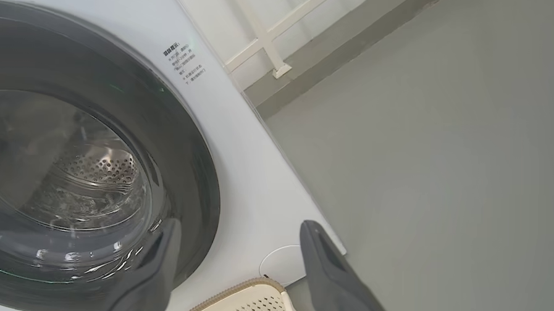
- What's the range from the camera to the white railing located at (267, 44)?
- Its depth is about 1.137 metres.
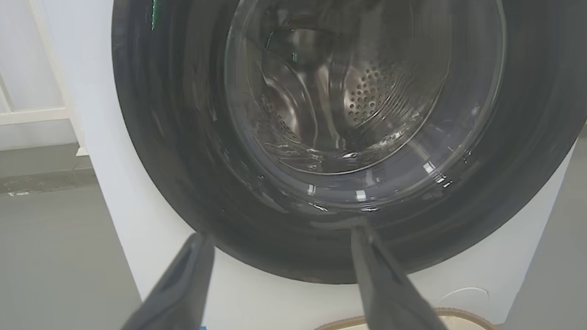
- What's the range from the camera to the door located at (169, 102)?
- Its depth is about 0.326 metres.
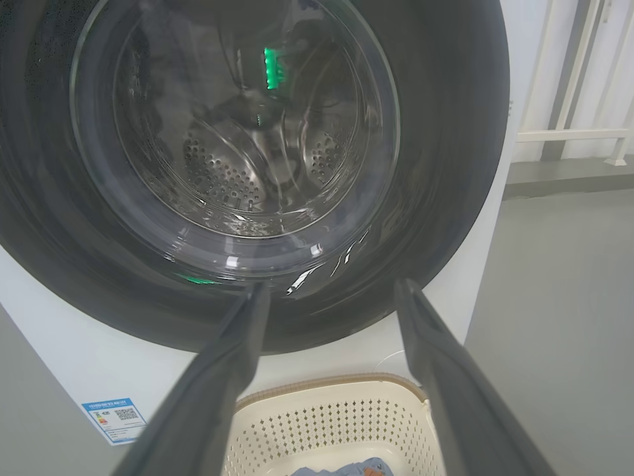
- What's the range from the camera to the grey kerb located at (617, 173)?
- Its depth is about 1.176 metres.
